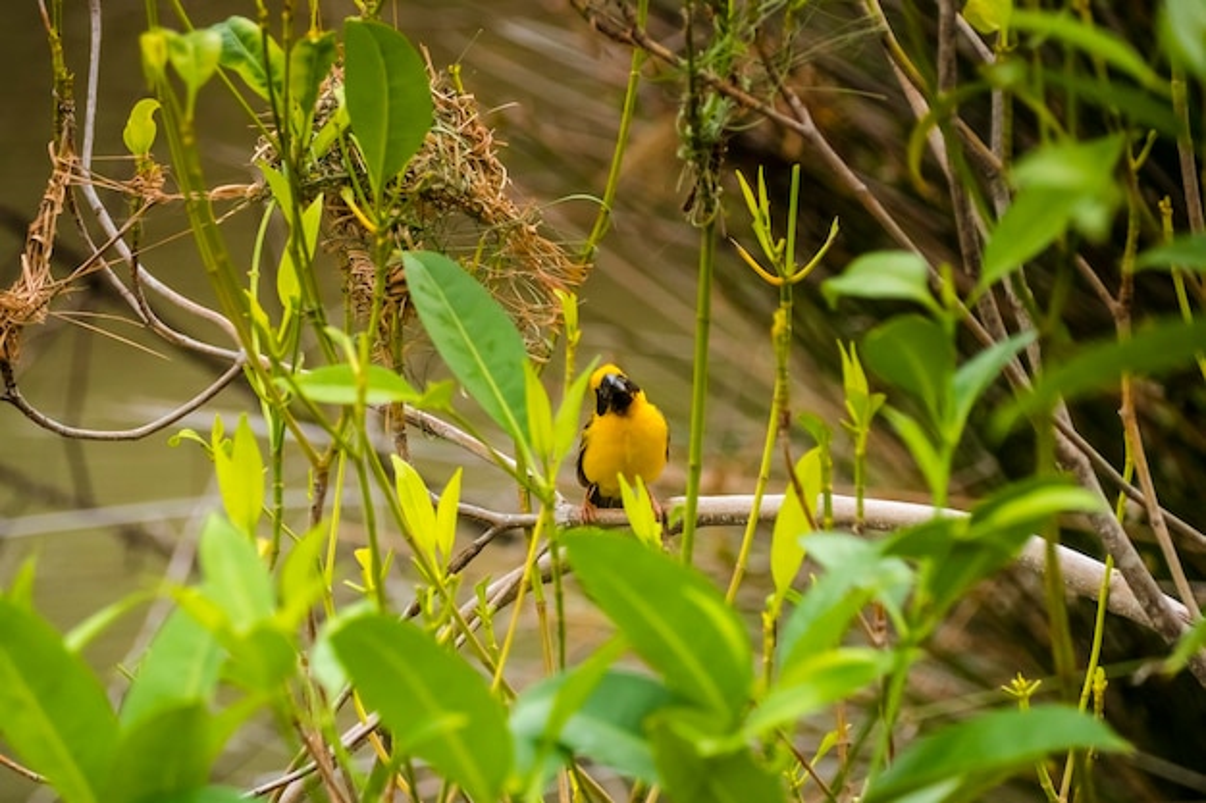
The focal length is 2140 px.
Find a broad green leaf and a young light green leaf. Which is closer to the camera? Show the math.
Broad green leaf: pixel (472, 337), depth ≈ 108.9 cm
Young light green leaf: pixel (667, 617), depth ≈ 83.8 cm
Comparison: 83.8 < 108.9
Closer to the camera: young light green leaf
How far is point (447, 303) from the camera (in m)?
1.099
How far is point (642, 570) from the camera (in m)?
0.837
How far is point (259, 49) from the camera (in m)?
1.166
